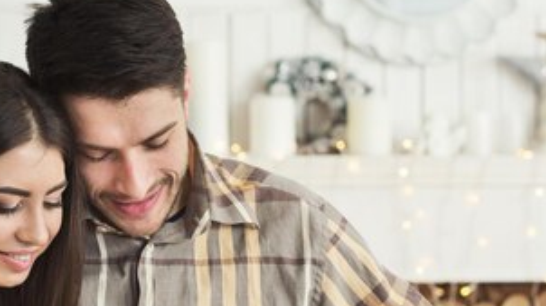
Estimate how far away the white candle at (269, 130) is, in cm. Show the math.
Endpoints: (272, 93), (272, 160)
Actual size: about 16.9 cm
Size in pixels = 160 - 93 = 67 px
Focal length: about 1540 px
Depth = focal length * actual size / size in pixels = 1540 * 16.9 / 67 = 388.4 cm
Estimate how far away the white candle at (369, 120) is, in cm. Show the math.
Endpoints: (369, 93), (369, 156)
Actual size: about 16.0 cm
Size in pixels = 156 - 93 = 63 px
Depth = focal length * actual size / size in pixels = 1540 * 16.0 / 63 = 391.1 cm
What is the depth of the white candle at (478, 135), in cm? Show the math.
Endpoints: (481, 109), (479, 156)
Actual size: about 12.1 cm
Size in pixels = sqrt((481 - 479)^2 + (156 - 109)^2) = 47 px
Depth = focal length * actual size / size in pixels = 1540 * 12.1 / 47 = 396.5 cm
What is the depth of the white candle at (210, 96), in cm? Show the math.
Endpoints: (206, 38), (209, 152)
Actual size: about 29.0 cm
Size in pixels = sqrt((209 - 206)^2 + (152 - 38)^2) = 114 px
Depth = focal length * actual size / size in pixels = 1540 * 29.0 / 114 = 391.8 cm
